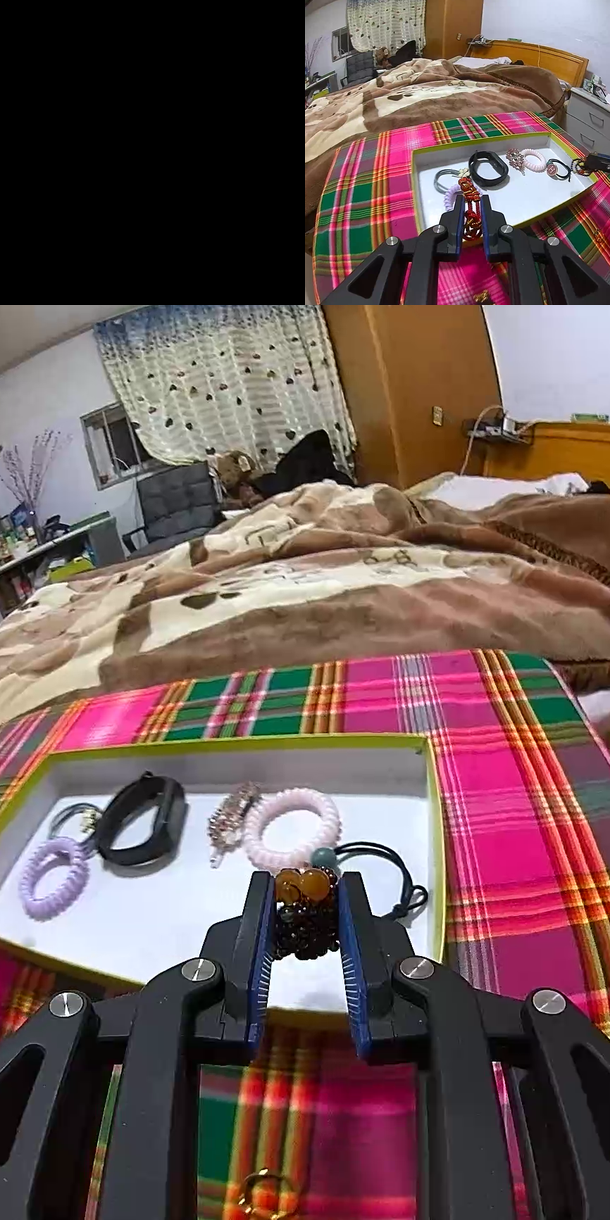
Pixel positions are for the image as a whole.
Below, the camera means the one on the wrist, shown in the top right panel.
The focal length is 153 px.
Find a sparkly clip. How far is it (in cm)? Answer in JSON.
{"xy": [515, 158], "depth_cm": 26.4}
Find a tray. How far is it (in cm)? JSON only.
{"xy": [568, 200], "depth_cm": 16.9}
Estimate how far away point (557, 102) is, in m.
0.71
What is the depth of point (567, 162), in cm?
26.7
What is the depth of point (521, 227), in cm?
16.4
